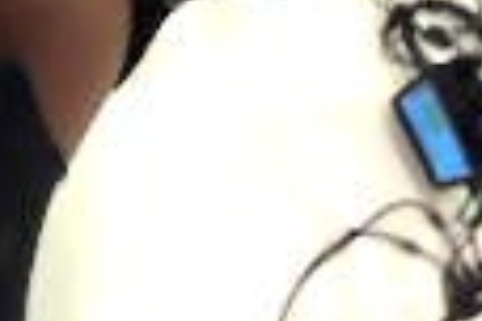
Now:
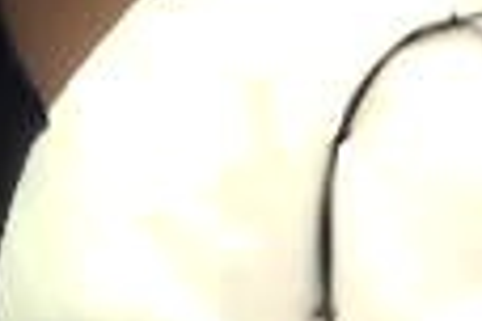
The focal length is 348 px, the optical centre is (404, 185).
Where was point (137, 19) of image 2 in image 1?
[96, 300]
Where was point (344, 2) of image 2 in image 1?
[245, 251]
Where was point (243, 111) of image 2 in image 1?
out of view
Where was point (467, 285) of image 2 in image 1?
out of view
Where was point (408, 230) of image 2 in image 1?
out of view
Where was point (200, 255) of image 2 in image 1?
out of view
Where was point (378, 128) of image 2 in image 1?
out of view
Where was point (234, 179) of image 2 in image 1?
out of view
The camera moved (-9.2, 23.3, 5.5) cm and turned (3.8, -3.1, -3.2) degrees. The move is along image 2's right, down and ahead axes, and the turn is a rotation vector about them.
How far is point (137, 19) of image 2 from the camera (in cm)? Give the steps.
Same point in image 1: (96, 300)
Lens distortion: too large to triangulate
Depth ~ 18.5 cm
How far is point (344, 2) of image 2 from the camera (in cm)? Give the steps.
Same point in image 1: (245, 251)
Lens distortion: too large to triangulate
Depth ~ 26.4 cm
